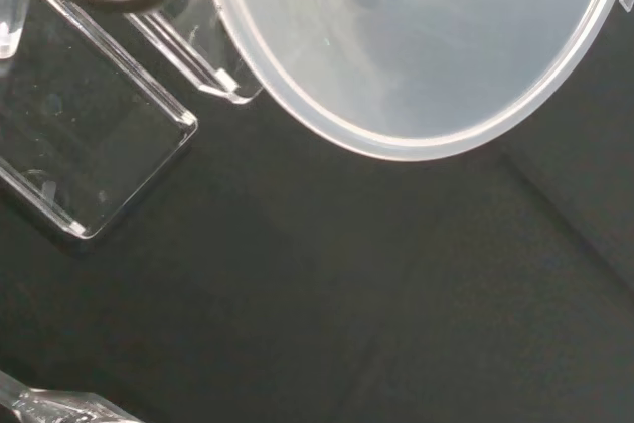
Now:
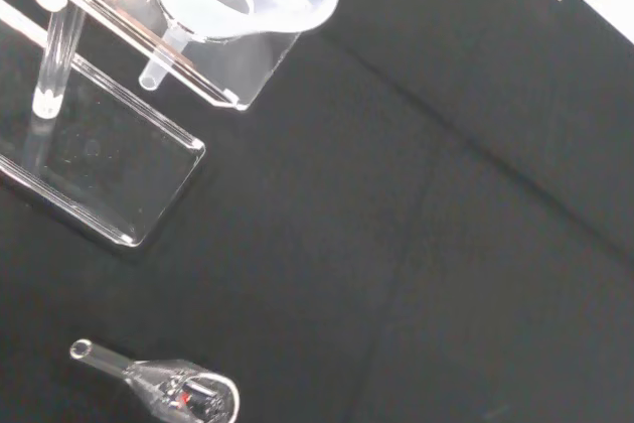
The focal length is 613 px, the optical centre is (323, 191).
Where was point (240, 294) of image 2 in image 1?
[210, 312]
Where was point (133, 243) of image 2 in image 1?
[84, 234]
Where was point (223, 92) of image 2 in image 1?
[216, 73]
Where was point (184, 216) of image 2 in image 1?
[157, 205]
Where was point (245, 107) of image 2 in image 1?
[243, 100]
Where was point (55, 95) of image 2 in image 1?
[12, 29]
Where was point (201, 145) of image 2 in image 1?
[193, 120]
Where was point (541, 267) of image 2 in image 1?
[567, 316]
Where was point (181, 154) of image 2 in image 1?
[166, 127]
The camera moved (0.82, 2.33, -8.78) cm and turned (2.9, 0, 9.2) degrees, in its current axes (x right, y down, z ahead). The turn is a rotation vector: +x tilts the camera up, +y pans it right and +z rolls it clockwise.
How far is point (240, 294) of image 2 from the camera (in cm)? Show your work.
Same point in image 1: (210, 312)
Lens distortion: small
With the camera's turn undone = (210, 312) rotated by (-2.9, 0, -9.2) degrees = (232, 361)
Disparity in y = 361 - 294 = 67 px
Pixels from centre = 361 - 191 = 170 px
Depth = (focal length · move down - pixels from centre · move ahead) / disparity = (613 · 2.33 - 170 · (-8.78)) / 67 = (1428.29 - (-1492.6)) / 67 = 2920.89 / 67 = 43.6 cm
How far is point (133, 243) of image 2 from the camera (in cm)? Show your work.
Same point in image 1: (84, 234)
Lens distortion: small
With the camera's turn undone = (84, 234) rotated by (-2.9, 0, -9.2) degrees = (95, 303)
Disparity in y = 303 - 243 = 60 px
Pixels from centre = 303 - 191 = 112 px
Depth = (focal length · move down - pixels from centre · move ahead) / disparity = (613 · 2.33 - 112 · (-8.78)) / 60 = (1428.29 - (-983.36)) / 60 = 2411.65 / 60 = 40.2 cm
